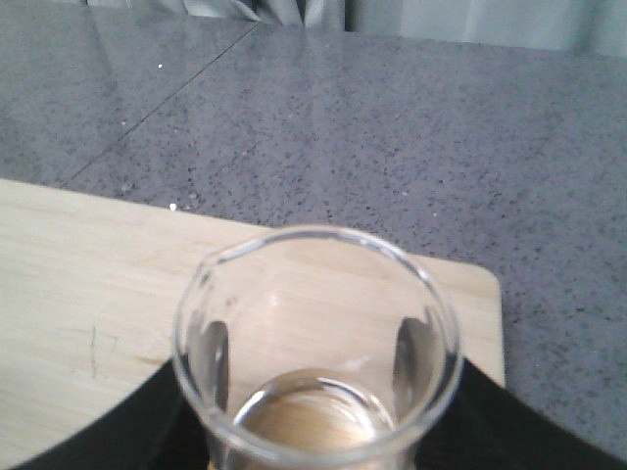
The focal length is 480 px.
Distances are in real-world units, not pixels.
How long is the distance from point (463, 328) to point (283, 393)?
0.214ft

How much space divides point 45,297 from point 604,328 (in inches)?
8.06

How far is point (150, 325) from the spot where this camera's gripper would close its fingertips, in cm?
7.0

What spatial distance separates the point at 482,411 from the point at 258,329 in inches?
2.34

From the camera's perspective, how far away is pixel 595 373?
0.17 meters

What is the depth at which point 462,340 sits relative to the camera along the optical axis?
156mm

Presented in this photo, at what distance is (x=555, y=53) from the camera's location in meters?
0.41

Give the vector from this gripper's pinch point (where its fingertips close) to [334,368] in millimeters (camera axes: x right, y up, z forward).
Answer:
(4, -8, 14)

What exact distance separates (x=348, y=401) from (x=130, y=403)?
66 millimetres

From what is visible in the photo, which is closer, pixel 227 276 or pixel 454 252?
pixel 227 276

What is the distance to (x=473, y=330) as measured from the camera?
15.9cm

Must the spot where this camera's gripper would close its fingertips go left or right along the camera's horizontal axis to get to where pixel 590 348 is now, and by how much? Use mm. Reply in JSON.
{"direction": "right", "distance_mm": 99}

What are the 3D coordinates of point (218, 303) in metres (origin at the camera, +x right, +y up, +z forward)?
(-0.021, -0.017, 0.102)

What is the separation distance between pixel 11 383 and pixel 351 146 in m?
0.21

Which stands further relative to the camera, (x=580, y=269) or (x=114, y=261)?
(x=580, y=269)

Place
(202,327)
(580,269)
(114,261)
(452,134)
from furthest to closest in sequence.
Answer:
(452,134) → (580,269) → (114,261) → (202,327)

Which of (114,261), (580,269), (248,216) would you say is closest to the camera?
(114,261)

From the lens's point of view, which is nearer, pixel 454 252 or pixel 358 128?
pixel 454 252

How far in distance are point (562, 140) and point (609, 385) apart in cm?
17.8

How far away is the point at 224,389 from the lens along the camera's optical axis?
106 millimetres

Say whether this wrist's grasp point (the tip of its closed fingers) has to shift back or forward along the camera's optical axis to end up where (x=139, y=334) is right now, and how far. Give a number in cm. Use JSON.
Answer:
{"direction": "forward", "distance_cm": 3.9}

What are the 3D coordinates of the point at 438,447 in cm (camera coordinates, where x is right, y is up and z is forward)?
(2.2, -4.0, 8.7)

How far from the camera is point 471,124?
1.024ft

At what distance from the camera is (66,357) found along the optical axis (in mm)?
150

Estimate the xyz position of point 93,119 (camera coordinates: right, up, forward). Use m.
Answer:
(-0.145, 0.068, 0.312)

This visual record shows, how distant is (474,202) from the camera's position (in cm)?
24.6

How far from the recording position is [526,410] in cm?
7.6
